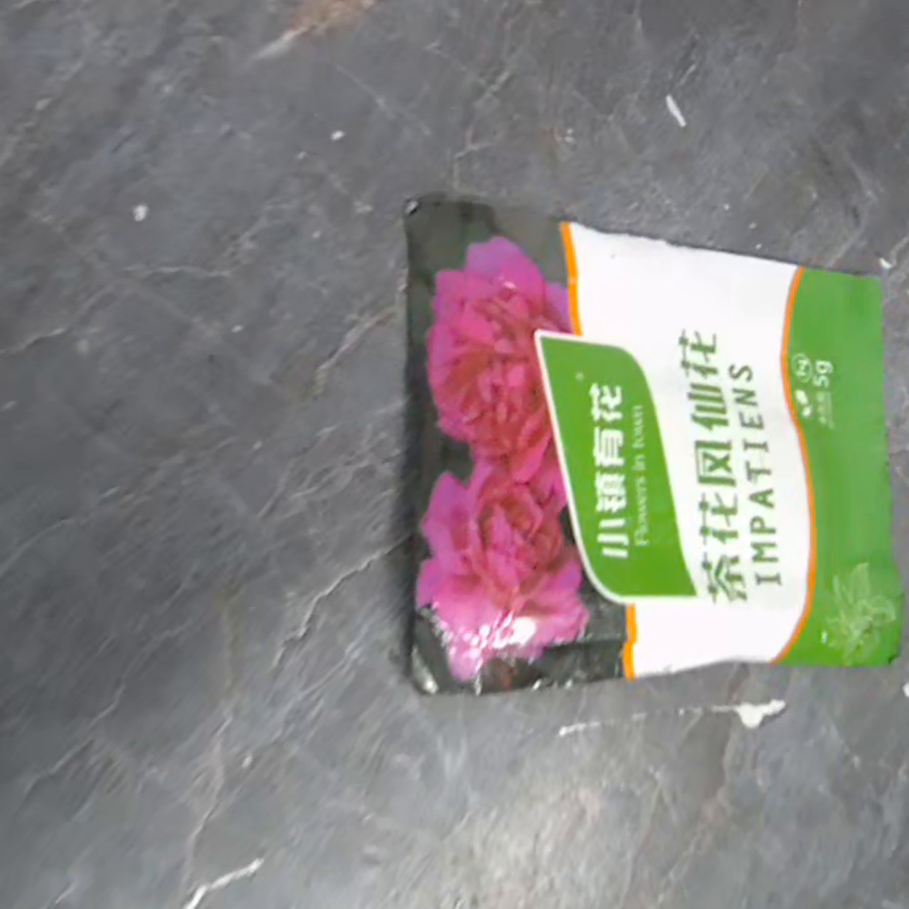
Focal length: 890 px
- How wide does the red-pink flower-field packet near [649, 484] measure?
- 4.0 in.
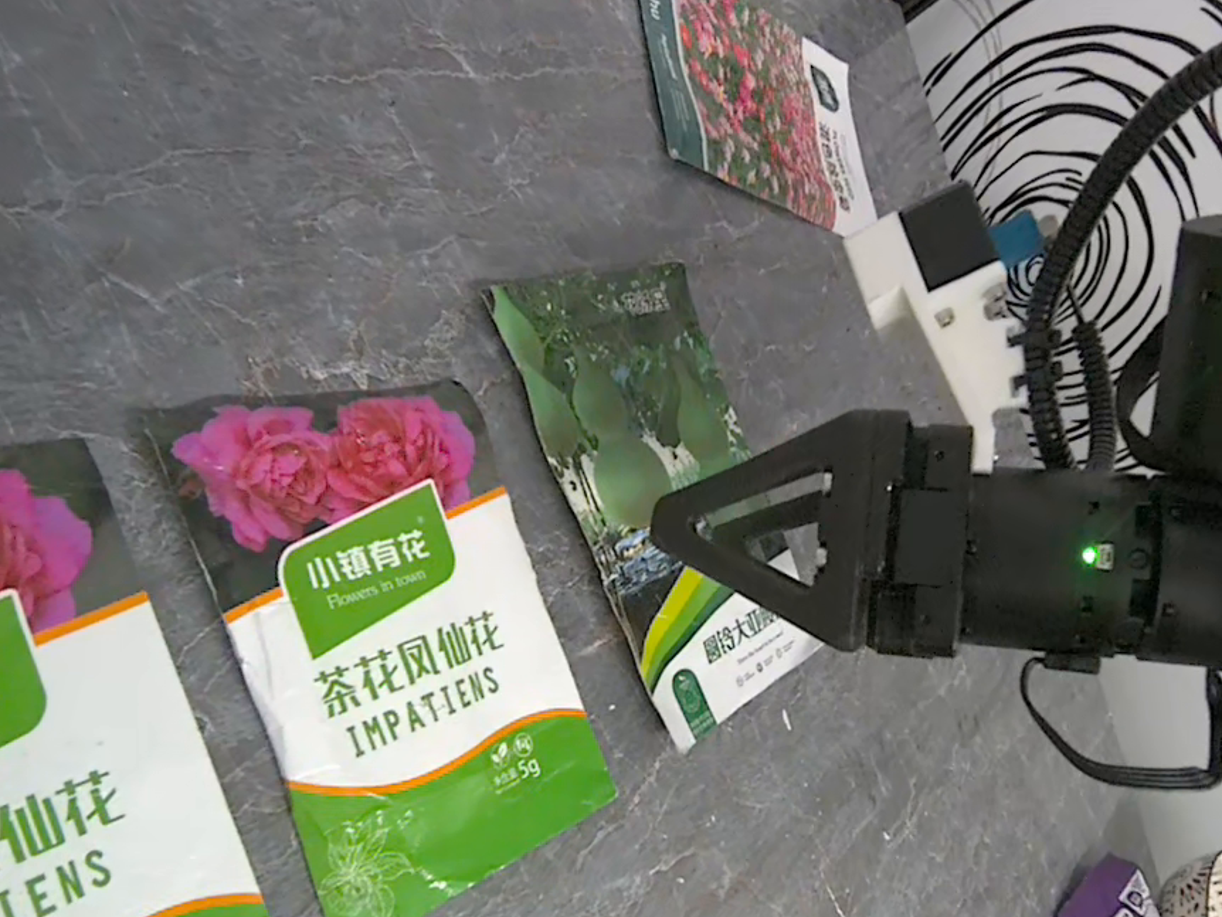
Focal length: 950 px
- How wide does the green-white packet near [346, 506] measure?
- 3.9 in.
